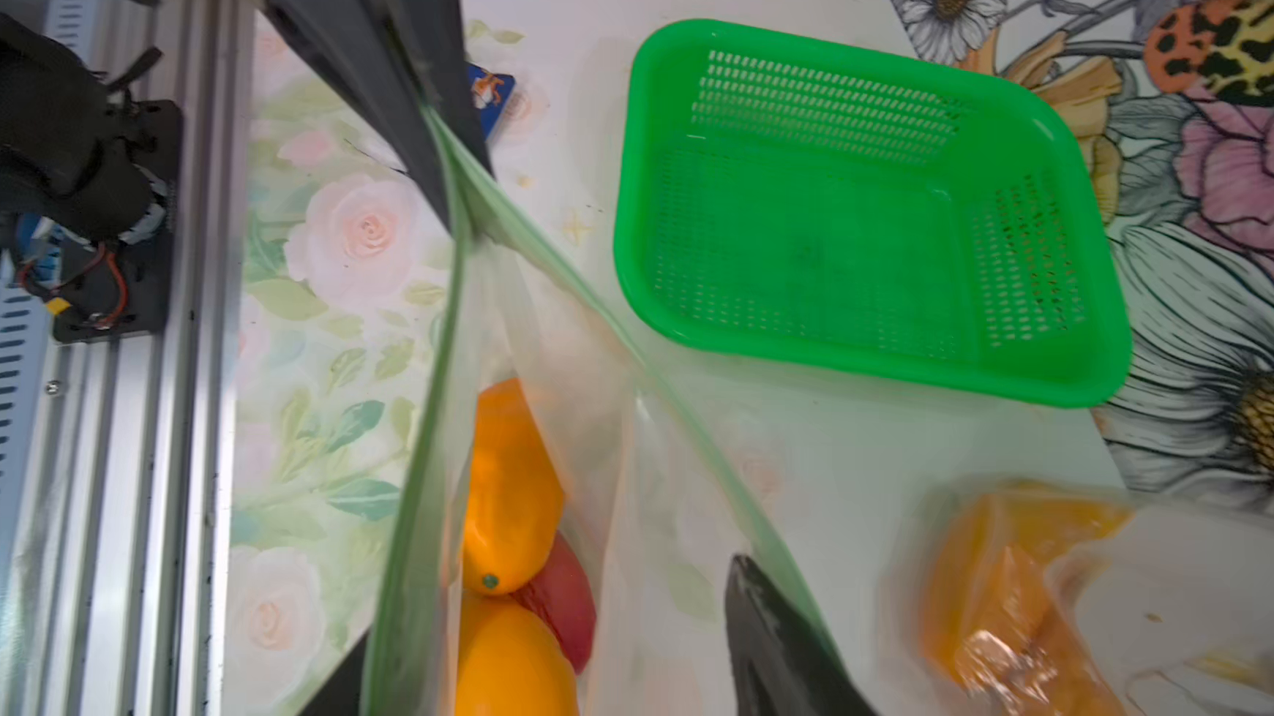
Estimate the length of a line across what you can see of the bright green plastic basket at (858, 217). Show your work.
Physical size ≈ 37.0 cm
Edge pixels: (622, 171), (1107, 248)
Apparent size = √((1107 - 622)² + (248 - 171)²) = 491 px
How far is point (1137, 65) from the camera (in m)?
0.376
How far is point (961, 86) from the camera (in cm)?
40.9
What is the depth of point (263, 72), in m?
0.453
